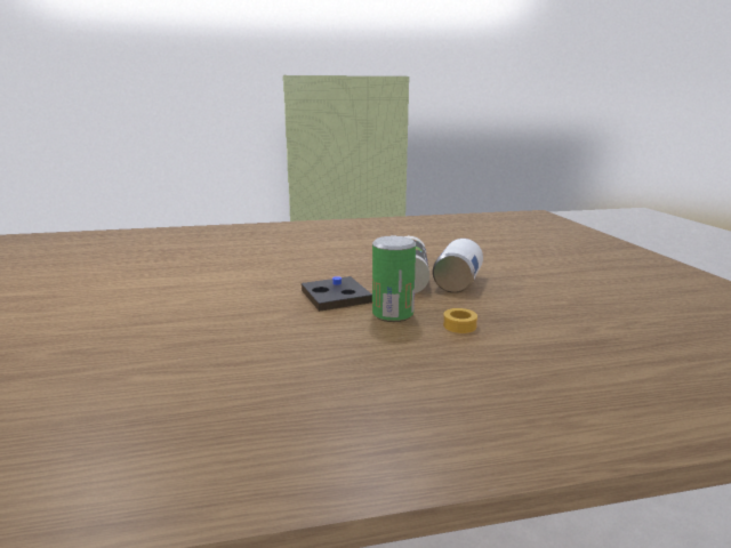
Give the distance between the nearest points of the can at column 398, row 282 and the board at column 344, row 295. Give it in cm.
2.6

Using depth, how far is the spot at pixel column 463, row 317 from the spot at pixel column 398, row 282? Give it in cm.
11.8

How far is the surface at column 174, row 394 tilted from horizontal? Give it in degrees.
0

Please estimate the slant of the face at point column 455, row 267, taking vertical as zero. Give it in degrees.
0

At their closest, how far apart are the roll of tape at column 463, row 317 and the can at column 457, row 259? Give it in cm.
10.5

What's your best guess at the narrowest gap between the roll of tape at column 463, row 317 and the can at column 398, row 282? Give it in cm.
5.0

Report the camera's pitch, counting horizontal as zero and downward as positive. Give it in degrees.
19

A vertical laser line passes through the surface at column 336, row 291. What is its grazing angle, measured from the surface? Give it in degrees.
89

